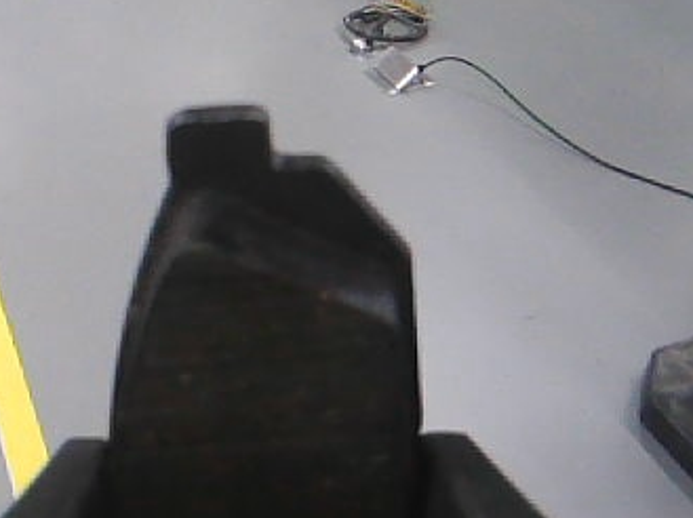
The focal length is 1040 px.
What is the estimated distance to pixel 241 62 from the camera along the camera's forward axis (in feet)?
7.410

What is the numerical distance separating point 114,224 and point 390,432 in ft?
5.609

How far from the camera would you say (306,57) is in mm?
2293

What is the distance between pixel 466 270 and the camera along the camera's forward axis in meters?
1.770

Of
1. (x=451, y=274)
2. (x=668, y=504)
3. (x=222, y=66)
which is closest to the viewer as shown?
(x=668, y=504)

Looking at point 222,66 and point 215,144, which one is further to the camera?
point 222,66

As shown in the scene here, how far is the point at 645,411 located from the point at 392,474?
1488 mm

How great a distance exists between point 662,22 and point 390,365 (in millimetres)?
2644

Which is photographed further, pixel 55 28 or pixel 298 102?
pixel 55 28

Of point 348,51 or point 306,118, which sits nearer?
point 306,118

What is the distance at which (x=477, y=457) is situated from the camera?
0.117 metres

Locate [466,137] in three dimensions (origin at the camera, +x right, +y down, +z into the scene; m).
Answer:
(0.238, -0.242, 2.097)

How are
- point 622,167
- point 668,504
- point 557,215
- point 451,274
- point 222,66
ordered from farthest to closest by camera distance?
point 222,66, point 622,167, point 557,215, point 451,274, point 668,504

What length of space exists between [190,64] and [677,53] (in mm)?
1119

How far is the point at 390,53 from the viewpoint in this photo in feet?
7.643

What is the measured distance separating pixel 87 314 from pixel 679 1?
1804 mm

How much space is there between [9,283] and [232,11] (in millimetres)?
1057

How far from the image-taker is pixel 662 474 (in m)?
1.469

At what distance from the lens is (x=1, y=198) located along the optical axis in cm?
179.8

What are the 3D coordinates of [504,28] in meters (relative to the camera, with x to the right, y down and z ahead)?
(0.370, -0.546, 2.490)

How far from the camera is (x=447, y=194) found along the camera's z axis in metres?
1.939

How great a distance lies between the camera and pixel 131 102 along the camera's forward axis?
2083mm

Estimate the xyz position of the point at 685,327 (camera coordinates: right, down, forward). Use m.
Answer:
(0.537, 0.109, 1.713)
